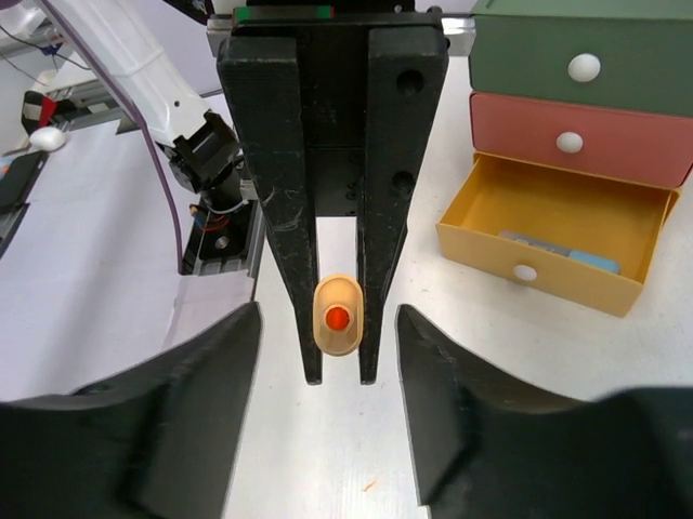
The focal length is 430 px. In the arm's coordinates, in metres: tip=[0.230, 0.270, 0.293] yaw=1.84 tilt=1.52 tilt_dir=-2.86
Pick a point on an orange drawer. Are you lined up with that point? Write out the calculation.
Orange drawer: at (631, 146)
Going straight down, the gripper lands at: (414, 468)
Offset right in the image ≈ 0.211 m
Offset up in the image ≈ 0.213 m
Image right, in the arm's axes = (cos(yaw), sin(yaw)) = (cos(1.84), sin(1.84)) = (-0.266, 0.964)
Image up, in the arm's axes = (-sin(yaw), cos(yaw)) = (-0.964, -0.266)
Move = offset right × image right + offset up × image up = 0.211 × (-0.266, 0.964) + 0.213 × (-0.964, -0.266) = (-0.261, 0.147) m
Goal = tip + move = (0.230, 0.270) + (-0.261, 0.147) = (-0.031, 0.417) m
Length of the move = √((-0.261)² + 0.147²) = 0.300 m
Lined up (within 0.02 m)? 0.300 ≥ 0.02, so no
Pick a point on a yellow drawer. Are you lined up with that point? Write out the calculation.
Yellow drawer: at (607, 218)
Going straight down, the gripper lands at: (414, 468)
Offset right in the image ≈ 0.223 m
Offset up in the image ≈ 0.228 m
Image right, in the arm's axes = (cos(yaw), sin(yaw)) = (cos(1.84), sin(1.84)) = (-0.266, 0.964)
Image up, in the arm's axes = (-sin(yaw), cos(yaw)) = (-0.964, -0.266)
Move = offset right × image right + offset up × image up = 0.223 × (-0.266, 0.964) + 0.228 × (-0.964, -0.266) = (-0.279, 0.154) m
Goal = tip + move = (0.230, 0.270) + (-0.279, 0.154) = (-0.049, 0.424) m
Length of the move = √((-0.279)² + 0.154²) = 0.319 m
Lined up (within 0.02 m)? 0.319 ≥ 0.02, so no
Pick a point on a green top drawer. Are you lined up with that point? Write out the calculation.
Green top drawer: at (527, 42)
Going straight down, the gripper lands at: (414, 468)
Offset right in the image ≈ 0.132 m
Offset up in the image ≈ 0.256 m
Image right, in the arm's axes = (cos(yaw), sin(yaw)) = (cos(1.84), sin(1.84)) = (-0.266, 0.964)
Image up, in the arm's axes = (-sin(yaw), cos(yaw)) = (-0.964, -0.266)
Move = offset right × image right + offset up × image up = 0.132 × (-0.266, 0.964) + 0.256 × (-0.964, -0.266) = (-0.282, 0.059) m
Goal = tip + move = (0.230, 0.270) + (-0.282, 0.059) = (-0.052, 0.329) m
Length of the move = √((-0.282)² + 0.059²) = 0.288 m
Lined up (within 0.02 m)? 0.288 ≥ 0.02, so no
